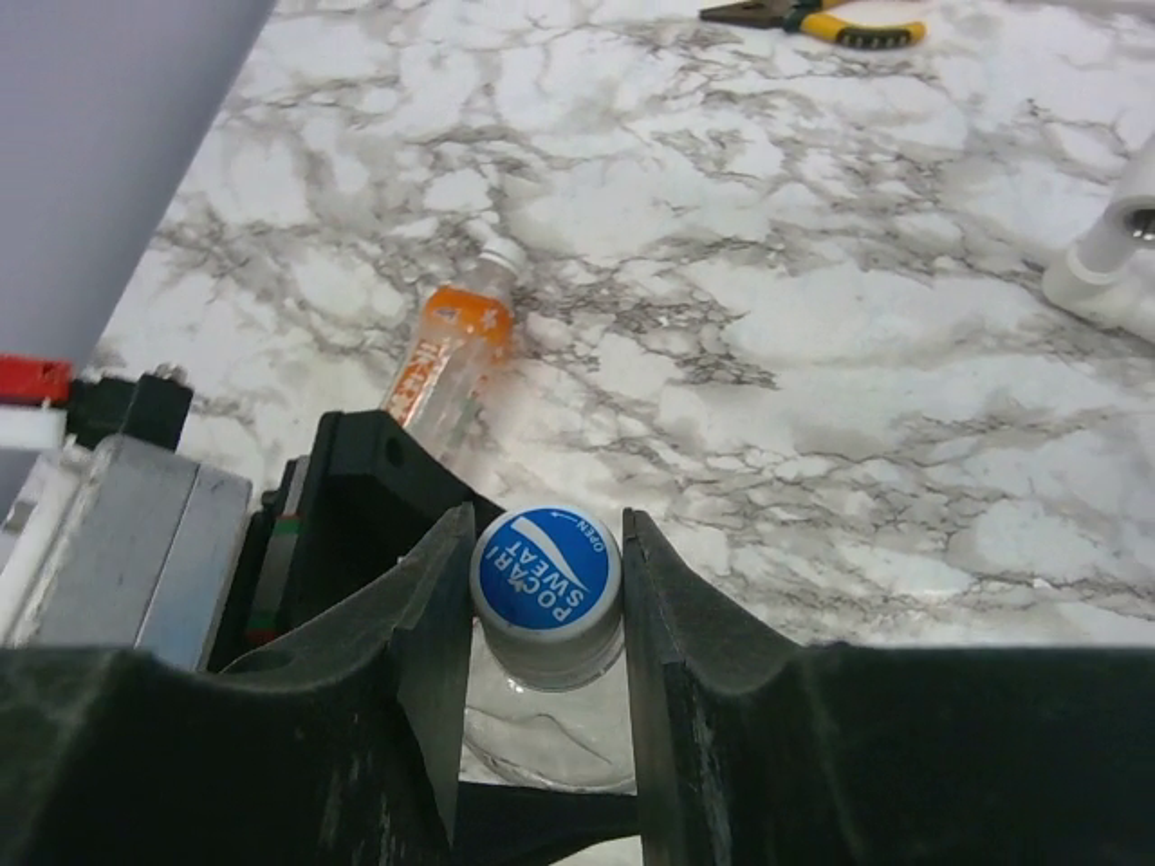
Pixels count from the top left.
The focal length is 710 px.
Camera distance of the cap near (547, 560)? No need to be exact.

13 cm

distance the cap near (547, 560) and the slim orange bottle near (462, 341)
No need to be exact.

35 cm

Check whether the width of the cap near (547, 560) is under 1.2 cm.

no

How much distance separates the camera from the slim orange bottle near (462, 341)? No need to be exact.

46 cm

